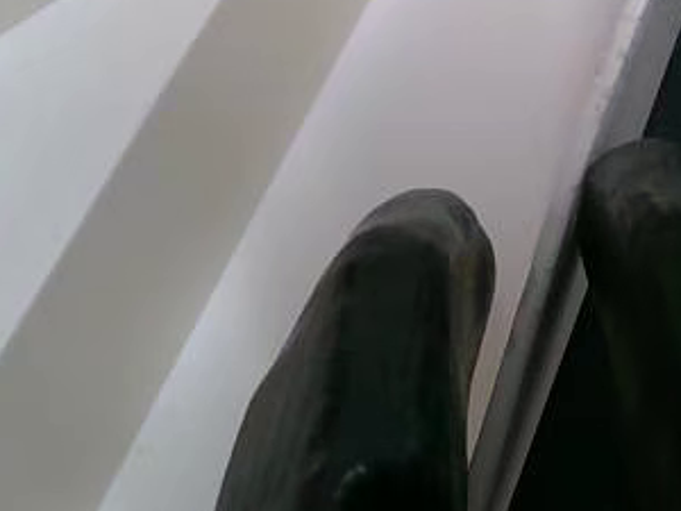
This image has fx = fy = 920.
Find the distance between point 150,382 and point 180,187. (in mm) Just the number.
29

How far off is point 80,471 from whoever took this picture in mm? Just the number.
133

So how far is point 532,85 from point 89,60 in mm? Just the number.
83

